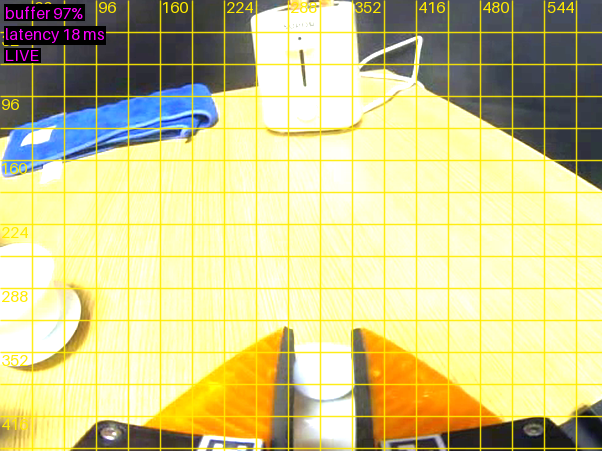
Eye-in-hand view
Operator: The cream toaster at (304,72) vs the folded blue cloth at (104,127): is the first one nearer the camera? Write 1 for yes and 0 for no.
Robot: 1
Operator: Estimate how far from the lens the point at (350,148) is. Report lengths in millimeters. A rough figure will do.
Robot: 463 millimeters
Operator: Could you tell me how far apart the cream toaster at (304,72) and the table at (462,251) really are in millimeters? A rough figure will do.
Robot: 322 millimeters
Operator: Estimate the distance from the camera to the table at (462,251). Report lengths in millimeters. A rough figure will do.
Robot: 277 millimeters
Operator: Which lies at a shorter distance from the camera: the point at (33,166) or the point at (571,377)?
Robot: The point at (571,377)
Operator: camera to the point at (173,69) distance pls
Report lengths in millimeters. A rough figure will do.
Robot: 659 millimeters
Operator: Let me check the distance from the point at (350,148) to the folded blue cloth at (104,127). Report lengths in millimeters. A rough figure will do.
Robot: 386 millimeters
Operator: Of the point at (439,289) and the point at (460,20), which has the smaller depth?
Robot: The point at (439,289)
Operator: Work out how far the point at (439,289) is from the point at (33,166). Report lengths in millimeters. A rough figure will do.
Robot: 576 millimeters
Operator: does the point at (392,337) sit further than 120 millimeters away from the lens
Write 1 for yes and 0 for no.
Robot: 1
